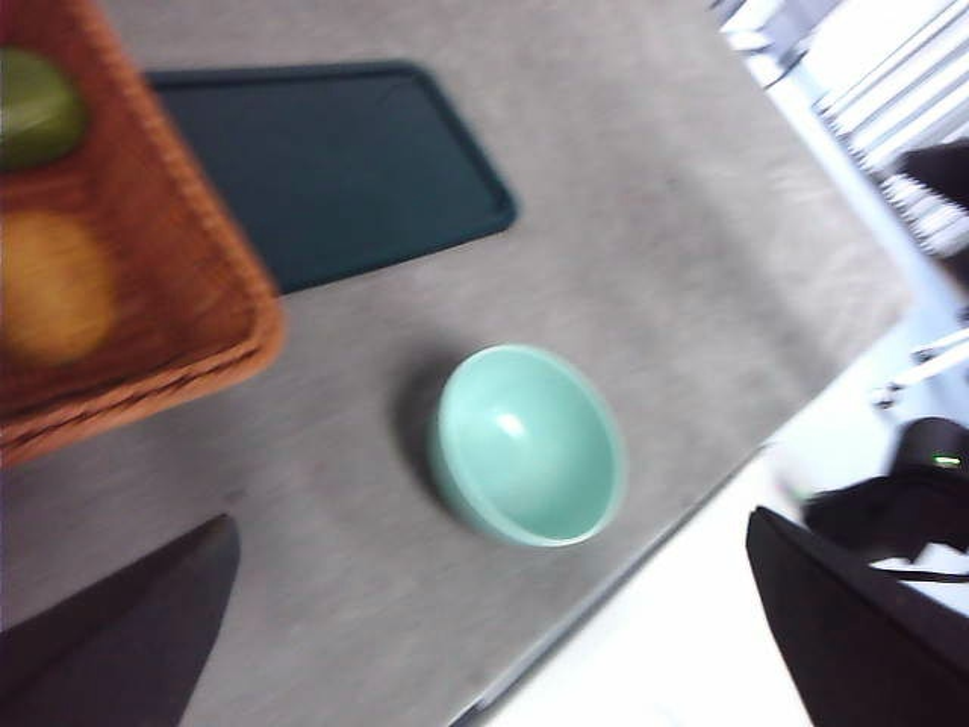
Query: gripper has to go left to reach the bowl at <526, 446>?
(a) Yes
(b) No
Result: b
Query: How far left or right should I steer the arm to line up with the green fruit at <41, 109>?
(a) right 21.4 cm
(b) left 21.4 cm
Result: b
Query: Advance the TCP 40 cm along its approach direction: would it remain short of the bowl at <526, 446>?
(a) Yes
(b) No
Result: b
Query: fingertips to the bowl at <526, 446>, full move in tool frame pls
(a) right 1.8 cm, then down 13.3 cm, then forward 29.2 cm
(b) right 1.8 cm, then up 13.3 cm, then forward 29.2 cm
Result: a
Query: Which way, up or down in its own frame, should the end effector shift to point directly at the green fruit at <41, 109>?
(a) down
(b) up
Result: b
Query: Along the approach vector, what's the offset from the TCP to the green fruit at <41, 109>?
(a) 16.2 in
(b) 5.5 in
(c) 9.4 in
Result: c
